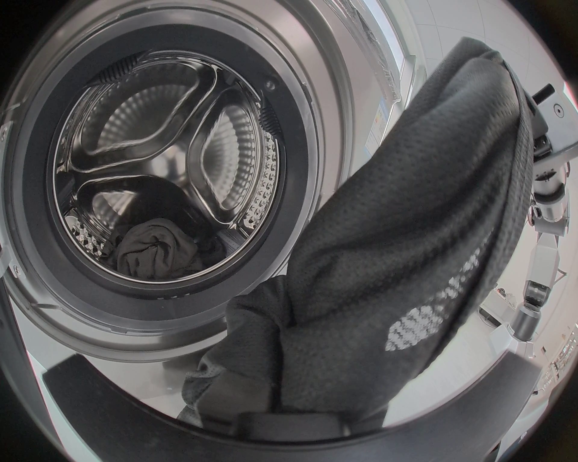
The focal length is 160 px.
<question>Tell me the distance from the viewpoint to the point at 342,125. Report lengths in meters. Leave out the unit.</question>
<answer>0.177</answer>
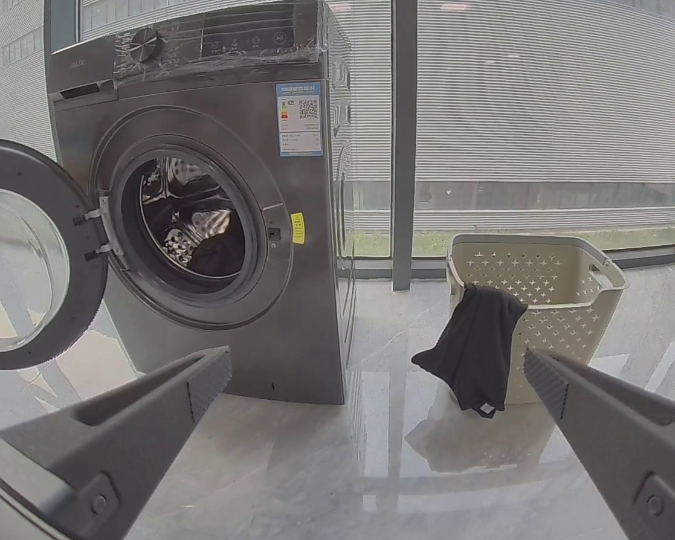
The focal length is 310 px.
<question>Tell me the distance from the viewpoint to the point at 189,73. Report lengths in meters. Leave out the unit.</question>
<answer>0.404</answer>
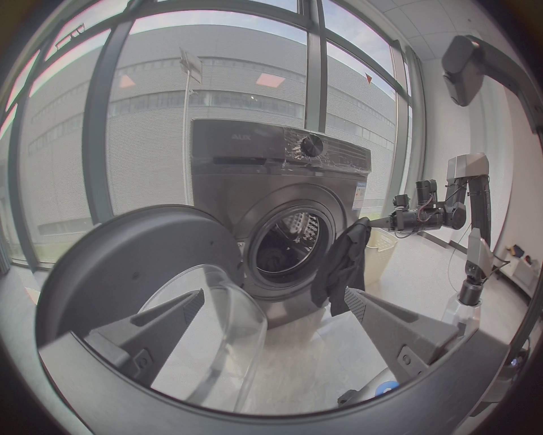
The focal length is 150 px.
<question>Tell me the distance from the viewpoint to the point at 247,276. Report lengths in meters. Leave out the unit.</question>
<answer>0.452</answer>
